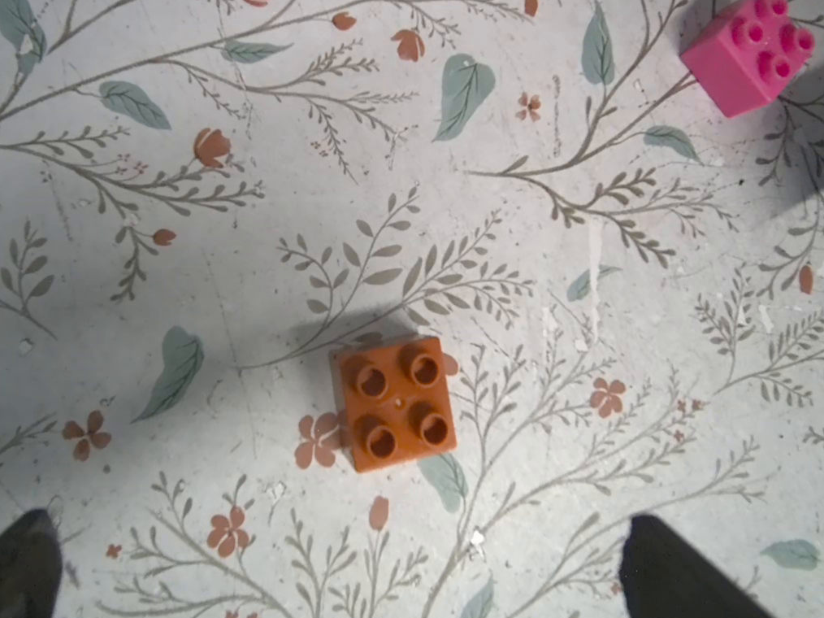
**Question:** Is the orange brick near [396, 407] at a distance of more than 40 millimeters from the gripper's fingertips, in a straight line?
**Answer:** yes

**Question:** The pink brick near [749, 52] is the destination. Which way should the orange brick near [396, 407] be pushed: left or right?
**Answer:** right

**Question:** Which direction on screen, down or up, brings the orange brick near [396, 407] to the pink brick near [749, 52]?
**Answer:** up

